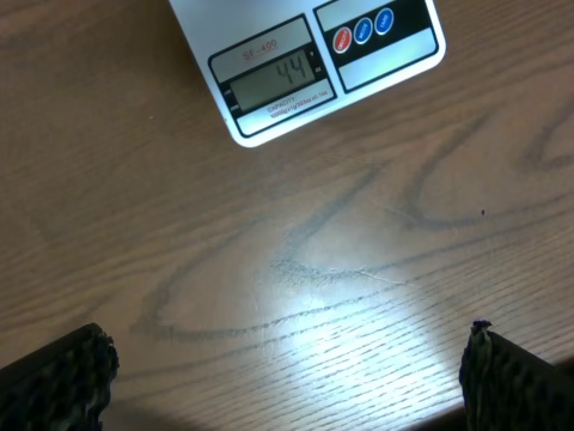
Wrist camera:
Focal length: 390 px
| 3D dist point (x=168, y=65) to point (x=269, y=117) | 81 millimeters |
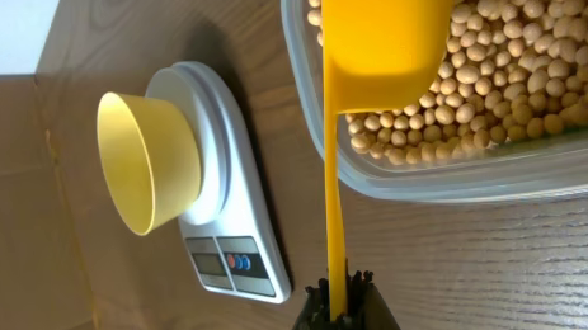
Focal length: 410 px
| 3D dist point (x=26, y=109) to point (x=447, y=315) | 1069 millimeters |
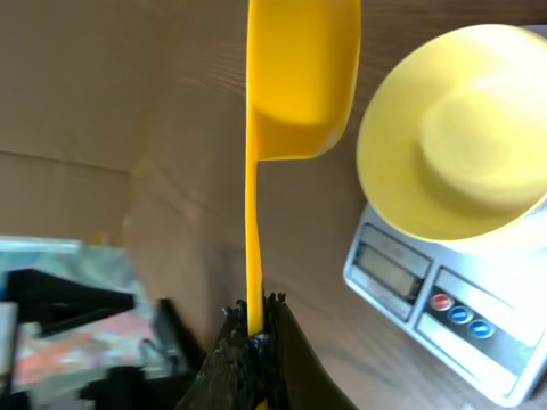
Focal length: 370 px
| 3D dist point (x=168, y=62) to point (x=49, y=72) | 251 millimeters |
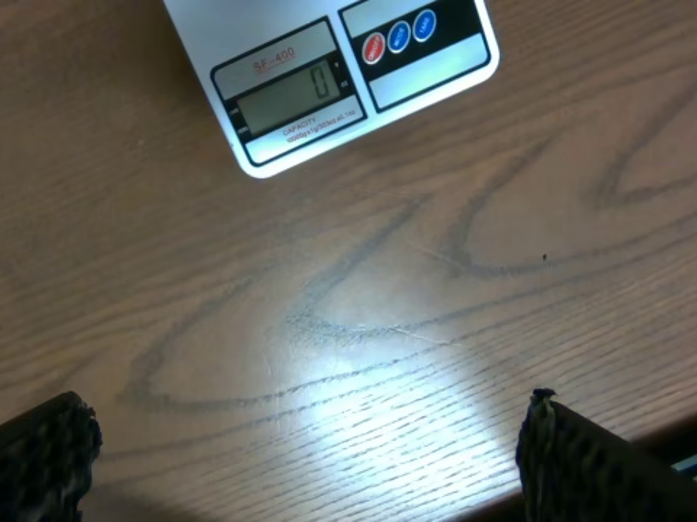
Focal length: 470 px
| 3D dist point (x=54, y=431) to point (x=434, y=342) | 231 millimeters |
